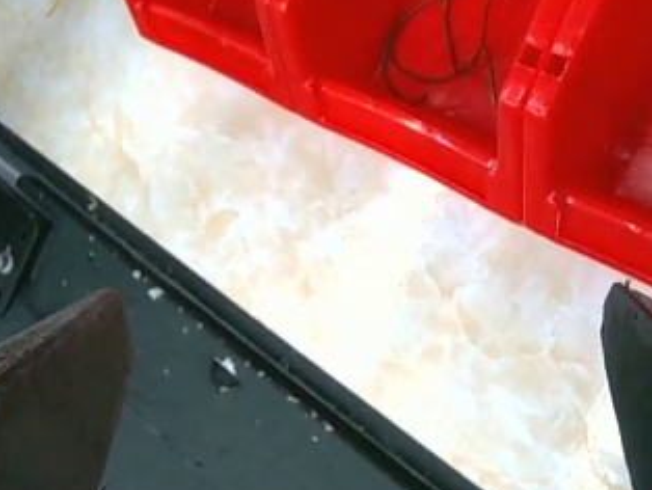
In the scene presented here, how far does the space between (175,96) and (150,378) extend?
0.16m

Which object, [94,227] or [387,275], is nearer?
[387,275]

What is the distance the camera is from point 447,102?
364 mm

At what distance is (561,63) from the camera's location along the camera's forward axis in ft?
0.85

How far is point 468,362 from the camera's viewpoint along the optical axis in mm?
354

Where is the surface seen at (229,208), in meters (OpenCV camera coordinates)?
(-0.050, -0.020, 0.436)

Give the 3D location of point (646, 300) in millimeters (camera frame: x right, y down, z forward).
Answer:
(53, 9, 131)

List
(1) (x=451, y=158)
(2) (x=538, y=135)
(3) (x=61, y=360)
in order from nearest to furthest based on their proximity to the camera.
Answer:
(3) (x=61, y=360), (2) (x=538, y=135), (1) (x=451, y=158)

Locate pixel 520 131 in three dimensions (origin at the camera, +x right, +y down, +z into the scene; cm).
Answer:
(6.7, -3.9, 27.4)

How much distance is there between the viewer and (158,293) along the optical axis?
45.7cm

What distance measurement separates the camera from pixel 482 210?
355mm

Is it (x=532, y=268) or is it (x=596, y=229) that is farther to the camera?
(x=532, y=268)

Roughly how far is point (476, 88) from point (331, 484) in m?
0.19

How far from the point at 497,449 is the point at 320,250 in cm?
12.6

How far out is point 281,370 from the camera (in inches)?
16.12

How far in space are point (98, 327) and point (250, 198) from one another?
297 millimetres

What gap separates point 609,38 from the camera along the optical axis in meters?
0.27

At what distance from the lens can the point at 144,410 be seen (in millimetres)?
450

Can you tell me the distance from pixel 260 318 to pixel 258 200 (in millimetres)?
61

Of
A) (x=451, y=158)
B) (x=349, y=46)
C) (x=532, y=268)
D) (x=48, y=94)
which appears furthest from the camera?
(x=48, y=94)

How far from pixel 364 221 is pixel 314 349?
67mm

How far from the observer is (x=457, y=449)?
35.4cm

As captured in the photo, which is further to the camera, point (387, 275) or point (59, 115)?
point (59, 115)
